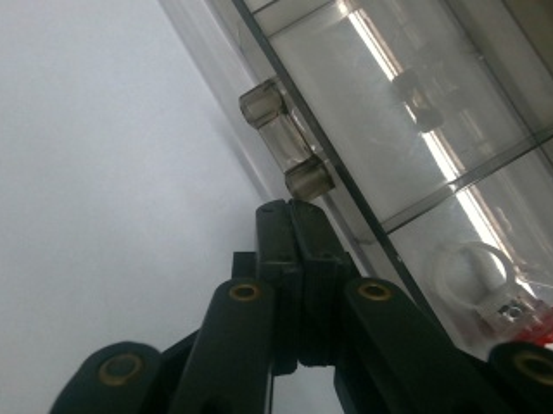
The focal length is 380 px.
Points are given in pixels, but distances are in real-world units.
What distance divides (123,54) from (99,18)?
15mm

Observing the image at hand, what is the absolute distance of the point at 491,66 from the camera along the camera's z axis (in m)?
0.128

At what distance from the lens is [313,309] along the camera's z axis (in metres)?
0.072

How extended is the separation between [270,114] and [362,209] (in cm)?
3.6

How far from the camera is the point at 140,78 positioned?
0.391 ft

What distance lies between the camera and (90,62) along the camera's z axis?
118 millimetres

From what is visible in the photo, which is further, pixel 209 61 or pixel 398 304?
pixel 209 61

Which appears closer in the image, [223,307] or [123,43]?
[223,307]

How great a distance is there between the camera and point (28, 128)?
0.115m

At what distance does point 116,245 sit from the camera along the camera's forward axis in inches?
4.53

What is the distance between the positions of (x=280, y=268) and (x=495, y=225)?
0.087m

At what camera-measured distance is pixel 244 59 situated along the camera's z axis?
0.122 m

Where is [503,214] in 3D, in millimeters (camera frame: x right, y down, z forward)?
(72, 2, 125)

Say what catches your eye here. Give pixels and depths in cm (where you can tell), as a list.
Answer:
- small red-and-white trinket [514,314]: 11.2 cm
- small clear handle [282,138]

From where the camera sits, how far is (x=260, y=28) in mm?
123

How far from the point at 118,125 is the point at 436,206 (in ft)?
0.346

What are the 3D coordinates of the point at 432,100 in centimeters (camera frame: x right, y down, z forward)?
(5.0, -3.4, 12.6)
